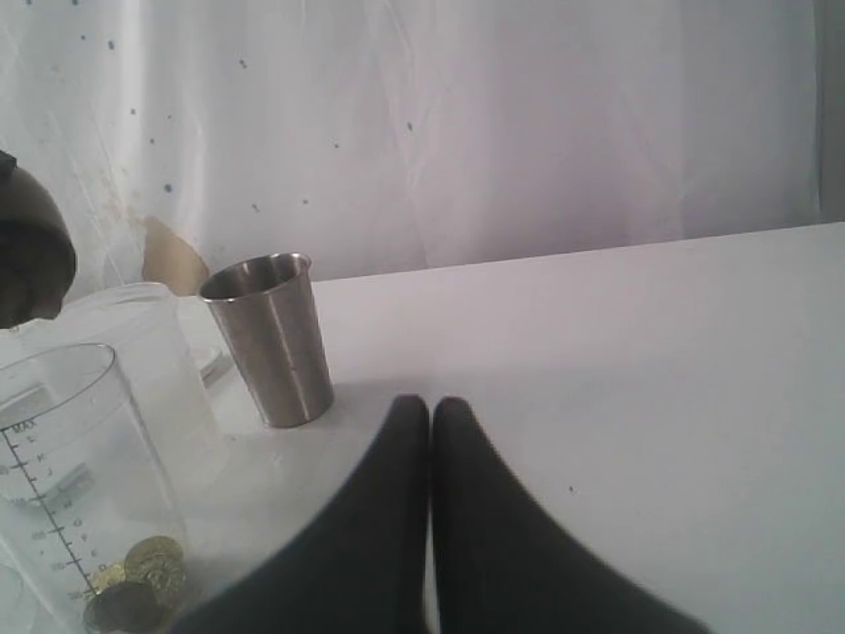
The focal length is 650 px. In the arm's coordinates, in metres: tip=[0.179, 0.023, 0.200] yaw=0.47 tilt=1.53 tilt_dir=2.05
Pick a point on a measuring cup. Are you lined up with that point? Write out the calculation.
Measuring cup: pixel (58, 464)
Spot straight below the gripper: below the image
Offset right in the image ≈ -0.188 m
Offset up in the image ≈ 0.149 m
Image right, in the arm's axes = (cos(yaw), sin(yaw)) = (cos(0.47), sin(0.47)) = (0.892, 0.453)
Image up, in the arm's axes = (-sin(yaw), cos(yaw)) = (-0.453, 0.892)
Move = offset right × image right + offset up × image up = -0.188 × (0.892, 0.453) + 0.149 × (-0.453, 0.892) = (-0.235, 0.048) m
New position = tip + move = (0.179, 0.023) + (-0.235, 0.048) = (-0.056, 0.071) m
Length of the move = √((-0.235)² + 0.048²) = 0.240 m
Lined up (within 0.02 m)? 0.240 ≥ 0.02, so no
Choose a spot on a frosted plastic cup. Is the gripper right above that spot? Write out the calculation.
Frosted plastic cup: pixel (152, 363)
Spot straight below the gripper: below the image
Offset right in the image ≈ -0.199 m
Offset up in the image ≈ 0.276 m
Image right, in the arm's axes = (cos(yaw), sin(yaw)) = (cos(0.47), sin(0.47)) = (0.892, 0.453)
Image up, in the arm's axes = (-sin(yaw), cos(yaw)) = (-0.453, 0.892)
Move = offset right × image right + offset up × image up = -0.199 × (0.892, 0.453) + 0.276 × (-0.453, 0.892) = (-0.303, 0.156) m
New position = tip + move = (0.179, 0.023) + (-0.303, 0.156) = (-0.124, 0.179) m
Length of the move = √((-0.303)² + 0.156²) = 0.341 m
Lined up (within 0.02 m)? 0.341 ≥ 0.02, so no
